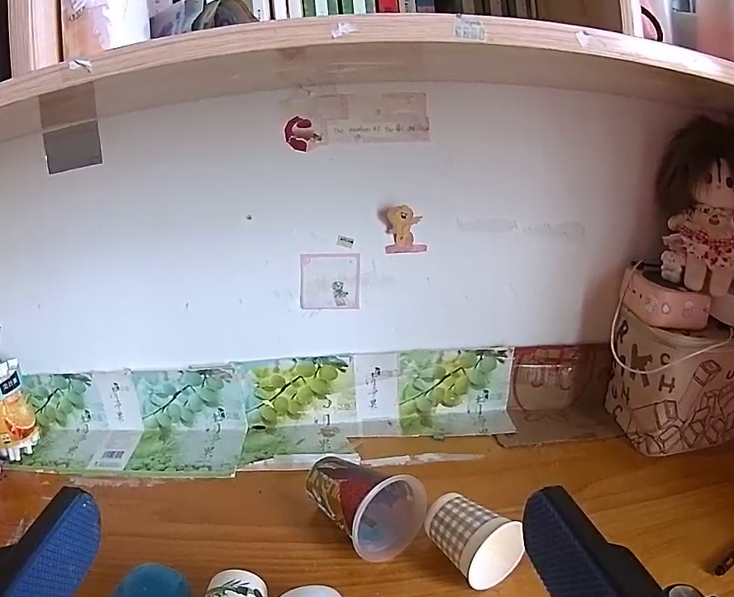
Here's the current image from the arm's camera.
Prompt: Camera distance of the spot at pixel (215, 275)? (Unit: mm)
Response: Looks like 600 millimetres.

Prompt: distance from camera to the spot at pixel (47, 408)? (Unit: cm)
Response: That's 64.1 centimetres.

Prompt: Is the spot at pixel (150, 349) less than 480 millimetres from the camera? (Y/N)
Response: N

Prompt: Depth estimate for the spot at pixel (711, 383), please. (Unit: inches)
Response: Somewhere near 21.0 inches.

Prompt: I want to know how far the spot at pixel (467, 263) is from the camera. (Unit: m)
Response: Estimated at 0.617 metres.

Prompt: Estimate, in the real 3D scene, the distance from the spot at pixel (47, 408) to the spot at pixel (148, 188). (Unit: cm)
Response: About 37.7 centimetres.

